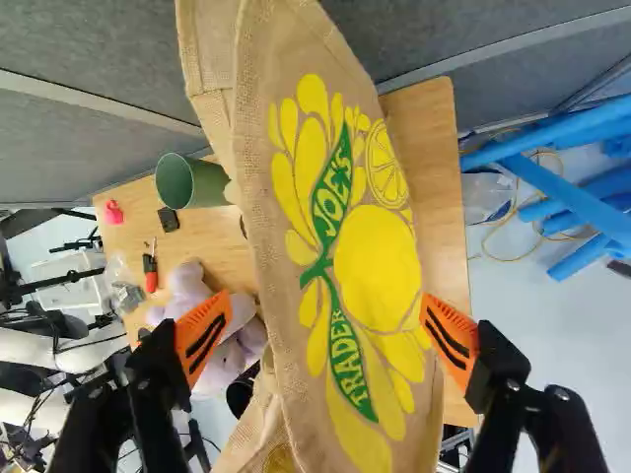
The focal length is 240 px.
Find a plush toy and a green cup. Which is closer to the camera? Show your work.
Plush toy: at (240, 349), depth ≈ 50.8 cm
Green cup: at (175, 176), depth ≈ 41.1 cm
Compare the depths: 41.1 < 50.8
Closer to the camera: green cup
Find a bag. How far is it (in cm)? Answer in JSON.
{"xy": [353, 404], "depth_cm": 21.6}
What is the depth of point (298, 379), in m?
0.180
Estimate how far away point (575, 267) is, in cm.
78.8
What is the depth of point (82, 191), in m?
0.821
